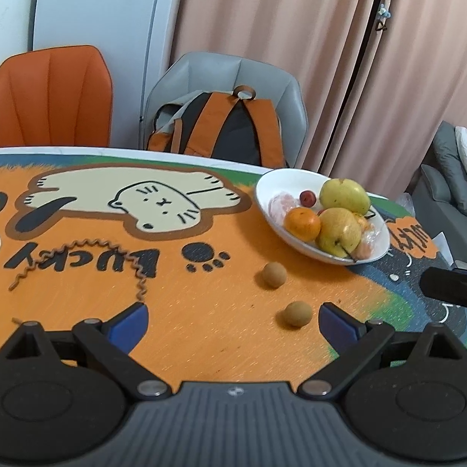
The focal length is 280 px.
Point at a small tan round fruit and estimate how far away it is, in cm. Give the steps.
Pixel: (274, 272)
Endpoints: (265, 265), (283, 283)
Size in the image = sqrt((283 - 265)^2 + (283 - 265)^2) = 25 px
Physical size ≈ 2.7 cm
Depth = focal length * physical size / size in the image = 280 * 2.7 / 25 = 30.2 cm
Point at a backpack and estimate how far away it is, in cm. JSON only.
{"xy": [234, 127], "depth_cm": 68.2}
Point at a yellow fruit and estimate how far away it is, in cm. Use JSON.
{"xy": [345, 194], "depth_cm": 37.8}
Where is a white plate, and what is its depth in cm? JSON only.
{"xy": [286, 180], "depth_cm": 42.0}
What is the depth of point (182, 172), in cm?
43.2
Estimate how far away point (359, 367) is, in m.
0.067
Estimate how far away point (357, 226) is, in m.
0.308
